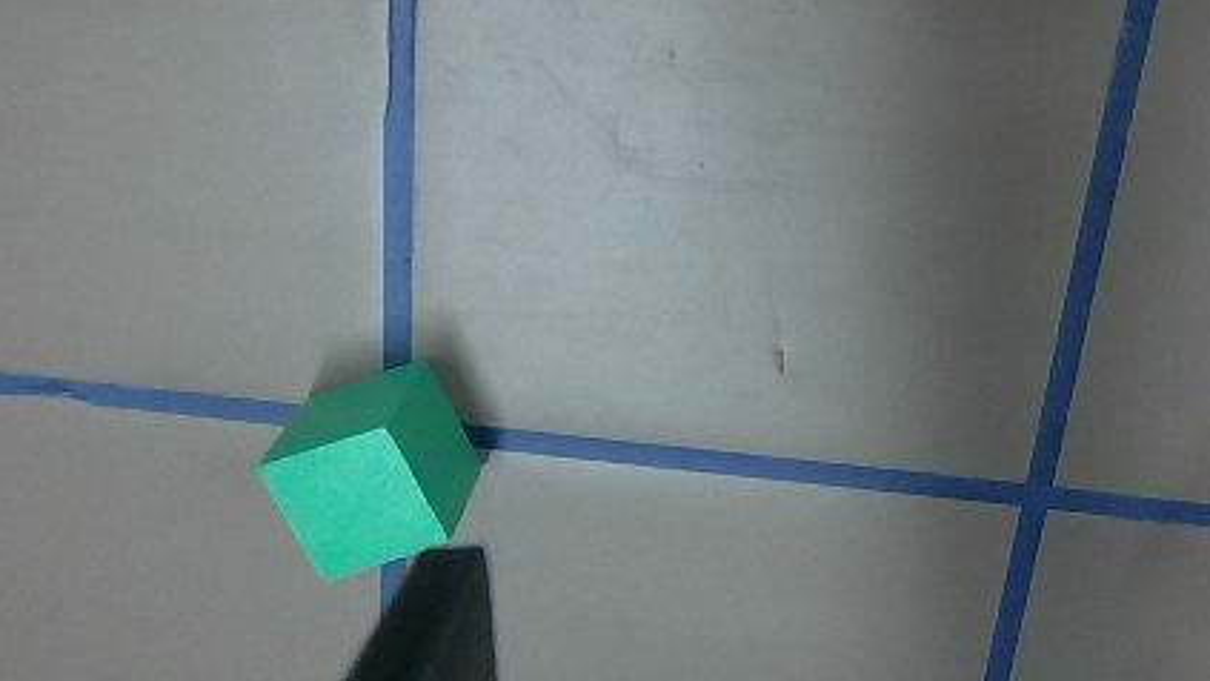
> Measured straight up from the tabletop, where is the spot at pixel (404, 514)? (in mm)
~52 mm
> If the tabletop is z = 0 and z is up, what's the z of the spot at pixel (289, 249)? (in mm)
~0 mm
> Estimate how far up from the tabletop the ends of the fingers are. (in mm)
~299 mm
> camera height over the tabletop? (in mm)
~434 mm
